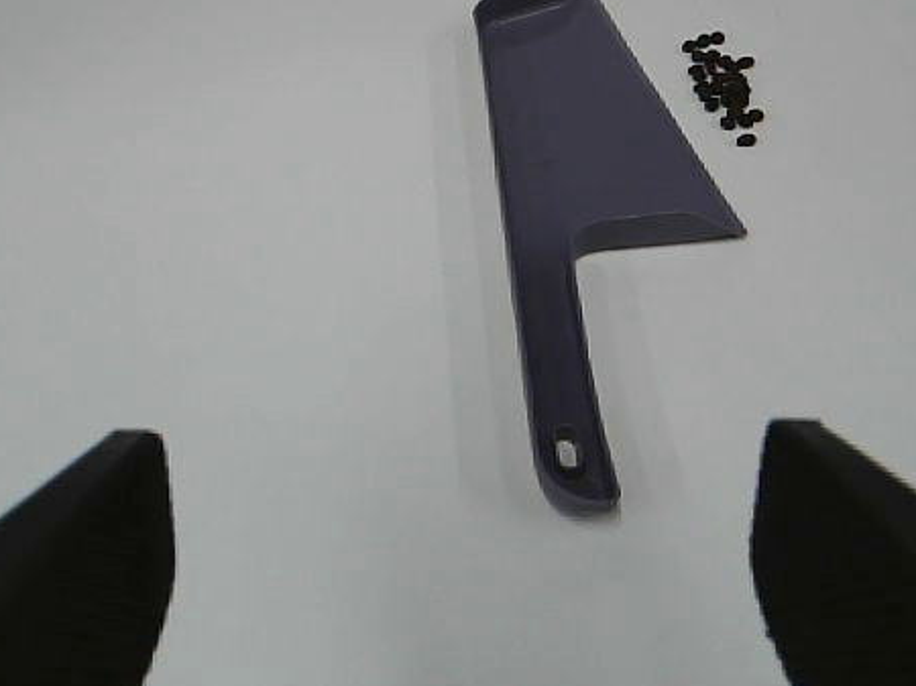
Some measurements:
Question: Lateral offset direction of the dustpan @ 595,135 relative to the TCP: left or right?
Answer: right

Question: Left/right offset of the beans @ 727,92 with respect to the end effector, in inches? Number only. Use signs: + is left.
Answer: -5.6

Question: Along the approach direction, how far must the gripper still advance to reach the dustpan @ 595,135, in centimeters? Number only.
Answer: 38.5

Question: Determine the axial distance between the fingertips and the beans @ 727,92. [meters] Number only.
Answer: 0.403

